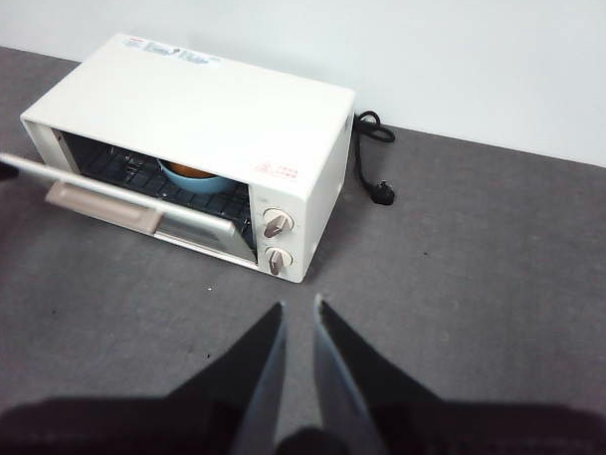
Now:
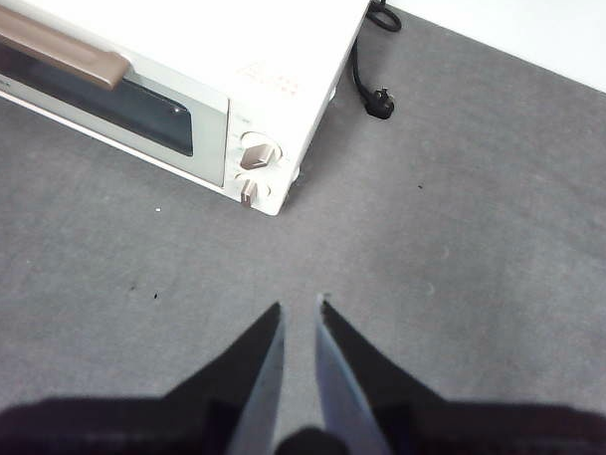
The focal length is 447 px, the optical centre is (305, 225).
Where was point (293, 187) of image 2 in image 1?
[314, 261]
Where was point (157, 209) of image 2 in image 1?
[209, 288]
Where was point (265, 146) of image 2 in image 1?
[280, 217]
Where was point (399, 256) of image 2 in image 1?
[413, 311]
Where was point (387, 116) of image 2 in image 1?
[390, 203]
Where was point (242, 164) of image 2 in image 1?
[265, 234]
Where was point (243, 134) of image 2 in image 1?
[264, 212]
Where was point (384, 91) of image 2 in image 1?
[383, 182]
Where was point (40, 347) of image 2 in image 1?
hidden
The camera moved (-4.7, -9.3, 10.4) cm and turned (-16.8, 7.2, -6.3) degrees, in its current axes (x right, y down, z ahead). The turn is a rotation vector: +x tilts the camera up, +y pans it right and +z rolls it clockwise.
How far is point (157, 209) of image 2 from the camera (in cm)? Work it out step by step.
In image 1: (209, 288)
Lens distortion: small
Corrected for the turn = (209, 288) rotated by (16.8, -7.2, 6.3) degrees = (148, 141)
Parallax in y = 141 − 209 = -68 px
Pixels from centre = 141 − 225 = -84 px
Depth = (focal length × move down − pixels from centre × move ahead) / parallax = (447 × (-9.3) − (-84) × 10.4) / (-68) = (-4157.1 − (-873.6)) / (-68) = -3283.5 / (-68) = 48.3 cm
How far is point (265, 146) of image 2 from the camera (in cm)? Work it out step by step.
In image 1: (280, 217)
Lens distortion: small
Corrected for the turn = (280, 217) rotated by (16.8, -7.2, 6.3) degrees = (229, 74)
Parallax in y = 74 − 146 = -72 px
Pixels from centre = 74 − 225 = -151 px
Depth = (focal length × move down − pixels from centre × move ahead) / parallax = (447 × (-9.3) − (-151) × 10.4) / (-72) = (-4157.1 − (-1570.4)) / (-72) = -2586.7 / (-72) = 35.9 cm
